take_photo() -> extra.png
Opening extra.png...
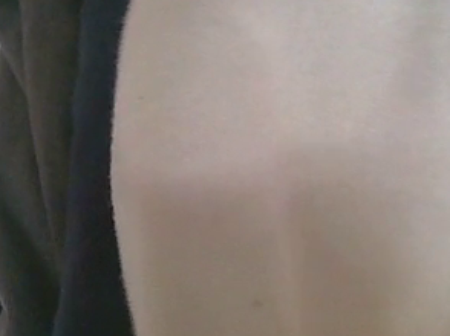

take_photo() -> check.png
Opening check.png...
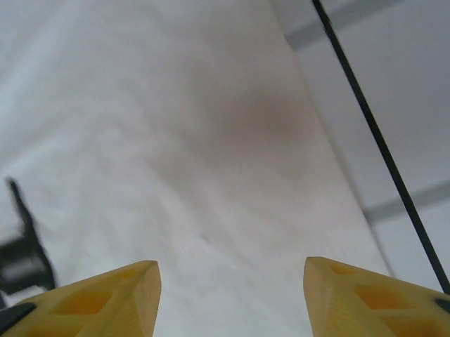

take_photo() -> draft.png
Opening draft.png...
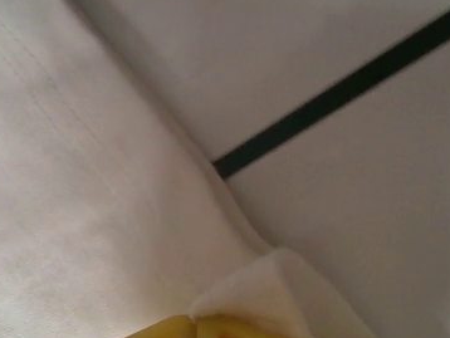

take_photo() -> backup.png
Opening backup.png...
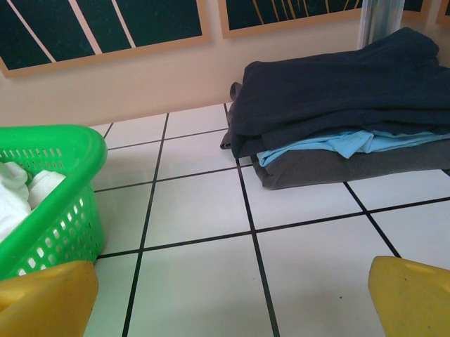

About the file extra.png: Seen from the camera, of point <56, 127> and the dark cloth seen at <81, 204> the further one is point <56, 127>.
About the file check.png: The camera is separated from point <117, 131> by 6.9 inches.
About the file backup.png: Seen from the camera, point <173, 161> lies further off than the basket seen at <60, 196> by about 7.7 inches.
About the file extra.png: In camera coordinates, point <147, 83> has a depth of 3.9 inches.
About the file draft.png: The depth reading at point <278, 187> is 3.6 inches.
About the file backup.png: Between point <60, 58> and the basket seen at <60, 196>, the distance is 14.4 inches.
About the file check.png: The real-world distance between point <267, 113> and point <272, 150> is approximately 0.8 inches.
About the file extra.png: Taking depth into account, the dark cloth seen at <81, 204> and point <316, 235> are 1.8 inches apart.
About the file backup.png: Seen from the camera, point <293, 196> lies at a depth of 10.7 inches.
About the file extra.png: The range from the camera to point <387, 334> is 4.5 inches.
